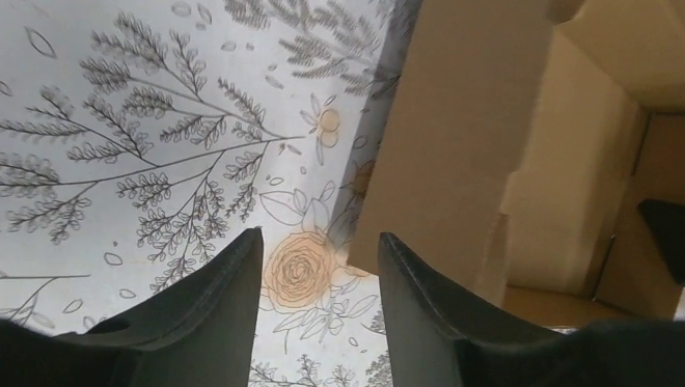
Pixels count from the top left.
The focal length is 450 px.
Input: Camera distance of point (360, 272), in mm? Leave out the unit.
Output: 236
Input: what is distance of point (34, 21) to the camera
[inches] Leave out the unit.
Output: 5.2
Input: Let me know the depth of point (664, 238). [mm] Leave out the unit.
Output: 368
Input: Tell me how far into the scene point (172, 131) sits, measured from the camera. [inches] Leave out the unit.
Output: 6.5
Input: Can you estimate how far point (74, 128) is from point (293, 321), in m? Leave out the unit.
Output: 0.128
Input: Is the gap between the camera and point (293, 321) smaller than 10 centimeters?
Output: nope
